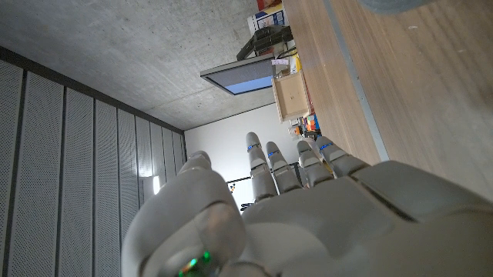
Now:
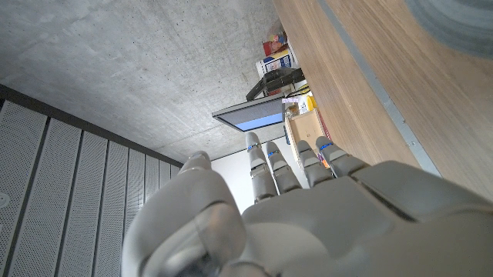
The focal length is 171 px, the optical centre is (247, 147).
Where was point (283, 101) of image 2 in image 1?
[273, 62]
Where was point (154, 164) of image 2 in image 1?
[145, 126]
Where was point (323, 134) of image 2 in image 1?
[307, 98]
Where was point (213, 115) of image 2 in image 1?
[202, 74]
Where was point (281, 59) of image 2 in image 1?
[274, 15]
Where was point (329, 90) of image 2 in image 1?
[310, 49]
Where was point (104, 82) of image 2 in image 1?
[81, 32]
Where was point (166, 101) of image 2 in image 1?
[152, 58]
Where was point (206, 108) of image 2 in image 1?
[195, 67]
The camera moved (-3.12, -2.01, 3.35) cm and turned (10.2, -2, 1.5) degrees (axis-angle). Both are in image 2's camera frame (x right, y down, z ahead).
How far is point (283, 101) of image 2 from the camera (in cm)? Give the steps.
Match in image 1: (273, 62)
Lens distortion: small, but non-square pixels can throw off triangulation
Depth by eye ≈ 85.1 cm
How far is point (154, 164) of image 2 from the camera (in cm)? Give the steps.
Match in image 1: (145, 126)
Lens distortion: small
With the camera's turn undone = (145, 126) rotated by (-10.2, 2, -1.5) degrees = (153, 159)
Parallax in y = 159 - 164 = -5 px, too small to triangulate
Depth by eye ≈ 195.3 cm
